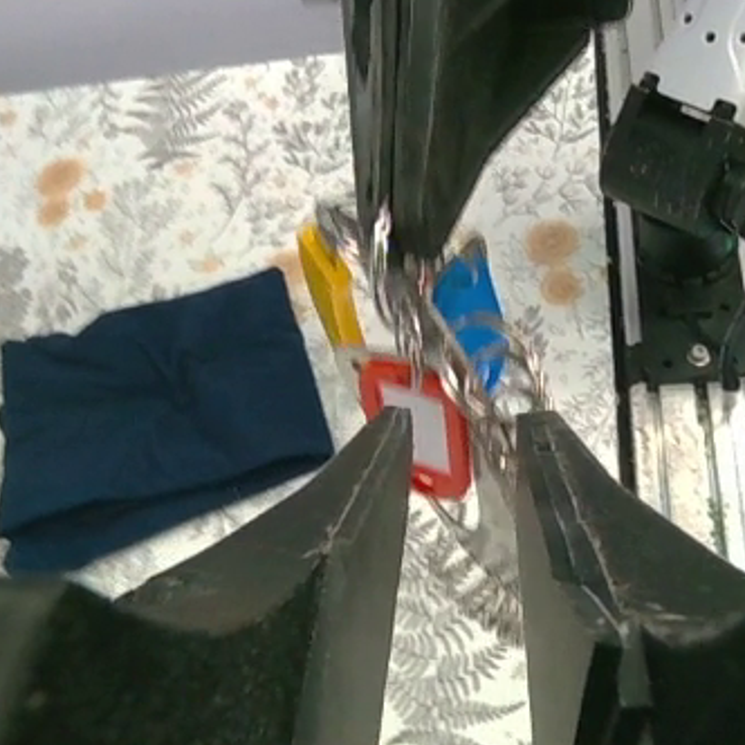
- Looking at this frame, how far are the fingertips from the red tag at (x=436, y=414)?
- Approximately 1.6 cm
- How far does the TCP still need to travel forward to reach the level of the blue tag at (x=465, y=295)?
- Approximately 3.2 cm
